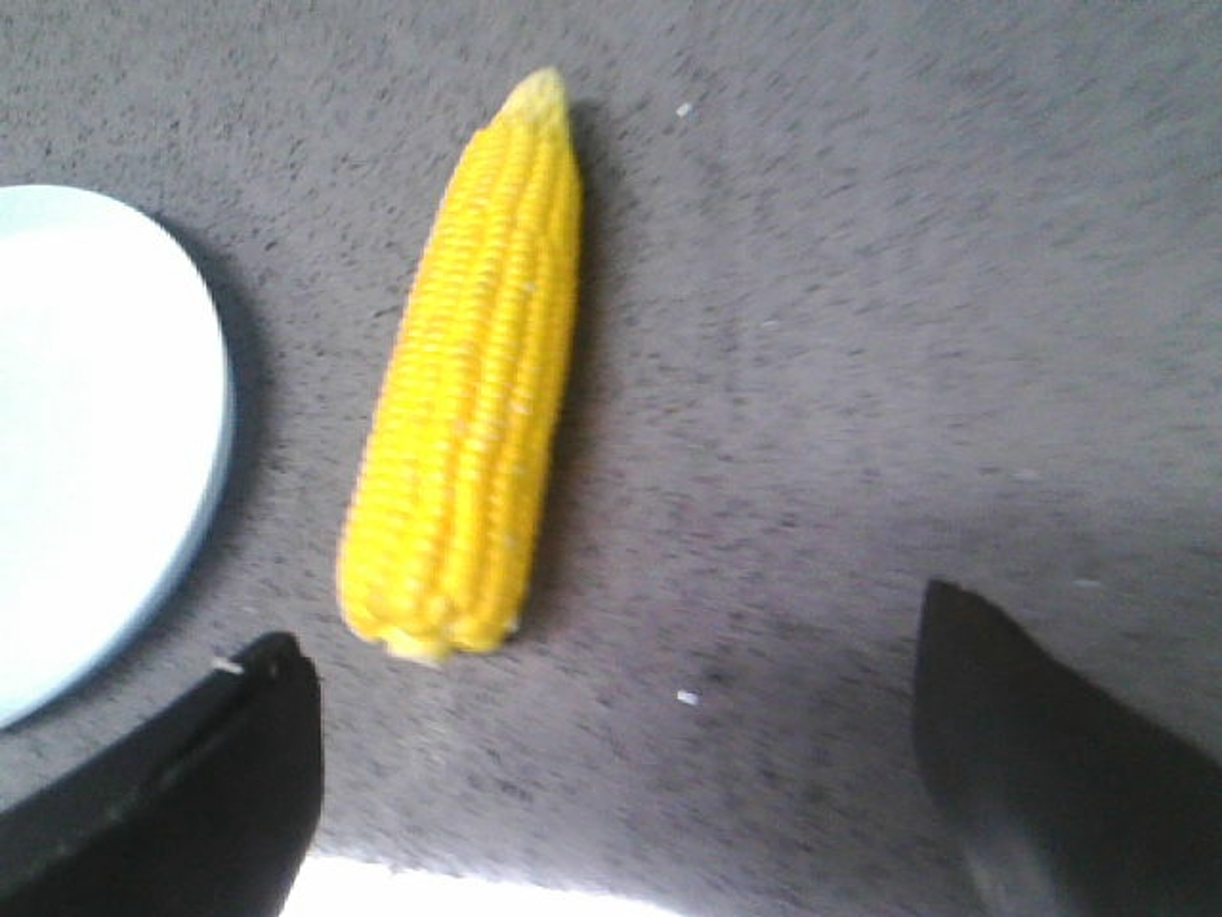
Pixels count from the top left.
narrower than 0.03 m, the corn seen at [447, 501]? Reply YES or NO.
NO.

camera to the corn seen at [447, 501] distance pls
0.230 m.

